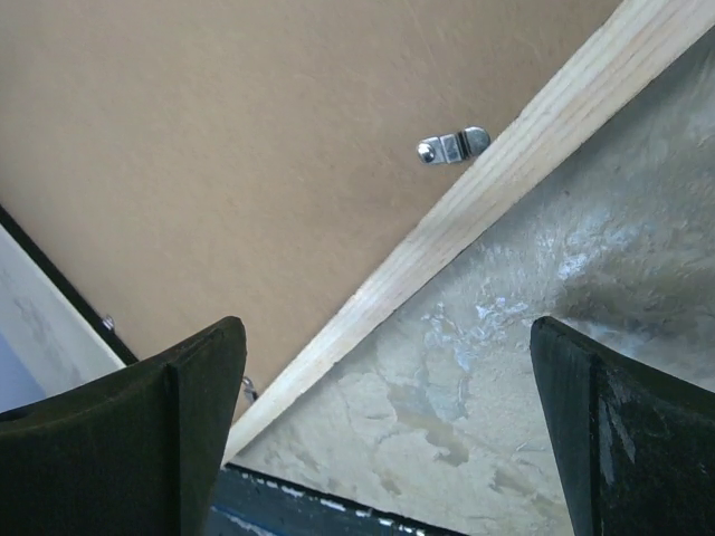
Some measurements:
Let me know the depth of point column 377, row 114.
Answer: 15.5 centimetres.
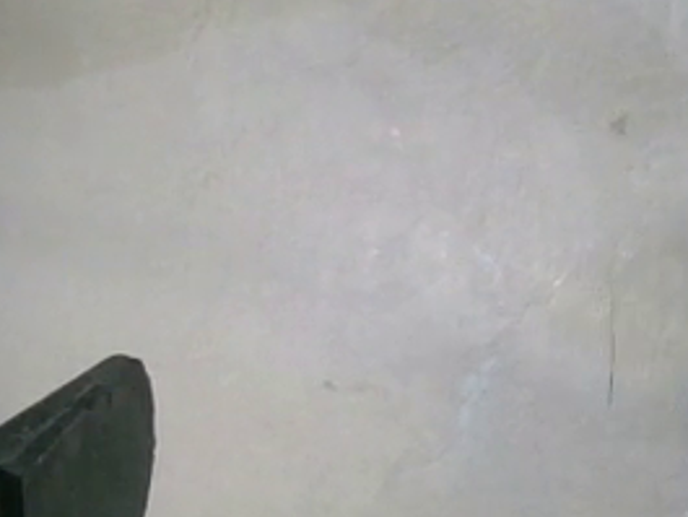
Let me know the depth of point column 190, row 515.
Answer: 28.6 centimetres.
